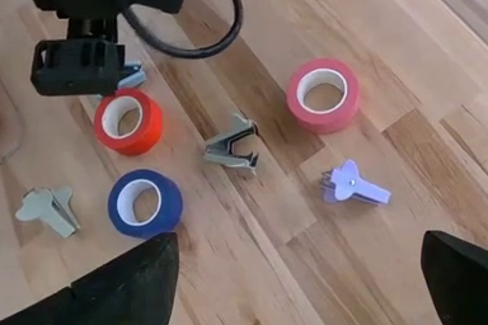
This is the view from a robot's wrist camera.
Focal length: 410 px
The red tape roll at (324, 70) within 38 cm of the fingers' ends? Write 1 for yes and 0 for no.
1
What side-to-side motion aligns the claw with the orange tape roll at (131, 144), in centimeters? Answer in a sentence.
The arm's lateral step to align the jaws with the orange tape roll at (131, 144) is 13.9 cm to the left.
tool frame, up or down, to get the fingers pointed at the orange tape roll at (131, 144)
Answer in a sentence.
For pointing at the orange tape roll at (131, 144), the required vertical shift in the gripper's frame is down.
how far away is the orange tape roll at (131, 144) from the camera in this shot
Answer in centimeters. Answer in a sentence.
Relative to the camera, the orange tape roll at (131, 144) sits at a depth of 38.5 cm.
